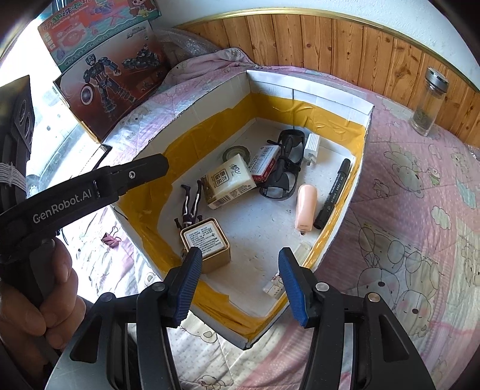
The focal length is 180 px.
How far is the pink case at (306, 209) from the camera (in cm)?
23.1
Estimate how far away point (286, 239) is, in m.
0.240
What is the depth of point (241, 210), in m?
0.274
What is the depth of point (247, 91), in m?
0.298
